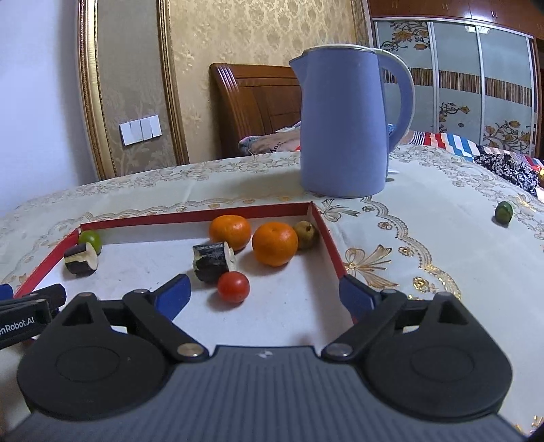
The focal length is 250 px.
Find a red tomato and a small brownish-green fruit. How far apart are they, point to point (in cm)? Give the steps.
Red tomato: at (233, 284), depth ≈ 19.5 cm
Small brownish-green fruit: at (308, 235), depth ≈ 25.0 cm
Offset across the image ≈ 7.7 cm
Depth offset = 25.0 − 19.5 = 5.5 cm
Straight-line distance = √(offset across the image² + depth offset²) = √(7.7² + 5.5²) = 9.5 cm
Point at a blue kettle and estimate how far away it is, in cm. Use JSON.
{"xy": [346, 140], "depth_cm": 34.6}
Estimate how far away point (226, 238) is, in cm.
25.3
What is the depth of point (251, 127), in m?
1.23
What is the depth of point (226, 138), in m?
1.23
